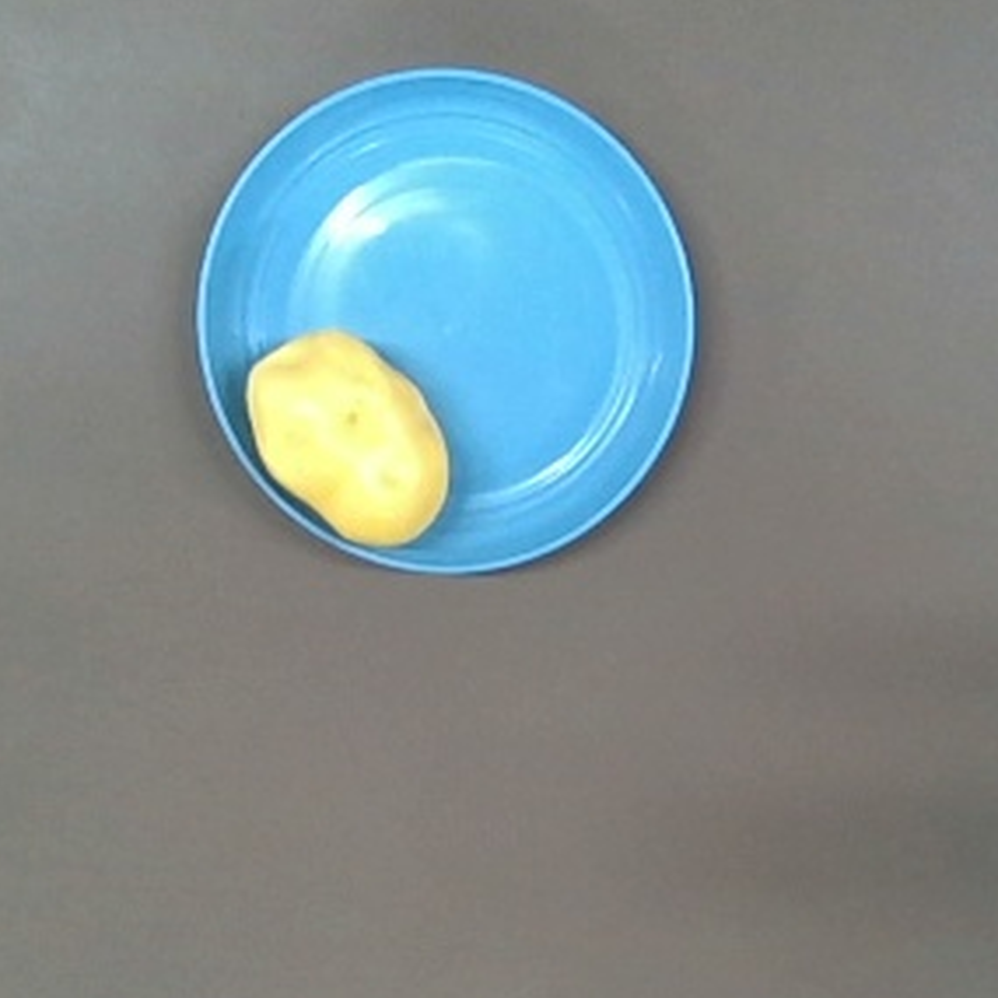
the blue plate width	20.0 cm
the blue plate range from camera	55.5 cm
